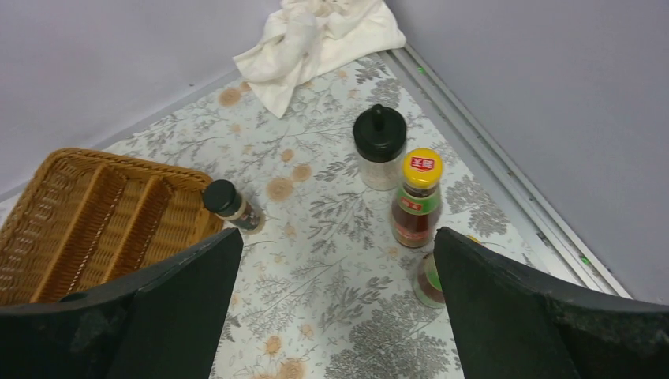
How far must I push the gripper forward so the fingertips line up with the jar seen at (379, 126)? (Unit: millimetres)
216 mm.
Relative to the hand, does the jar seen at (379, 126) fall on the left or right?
Right.
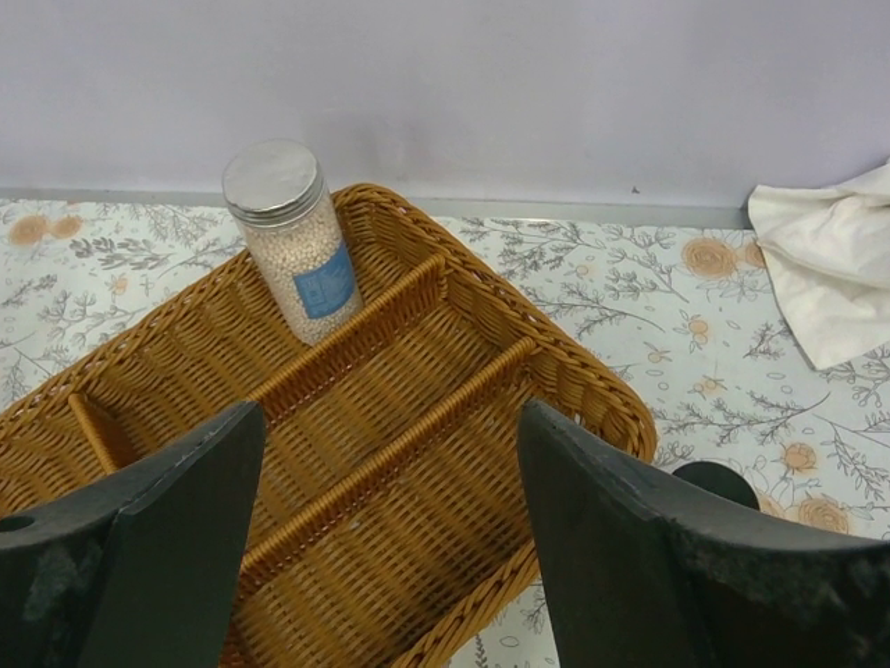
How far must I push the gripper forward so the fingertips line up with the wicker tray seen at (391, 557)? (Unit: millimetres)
55 mm.
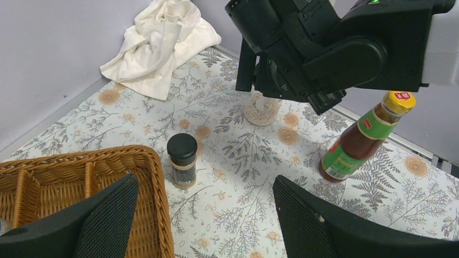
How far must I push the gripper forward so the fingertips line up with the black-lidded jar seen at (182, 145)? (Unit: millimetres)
152 mm.
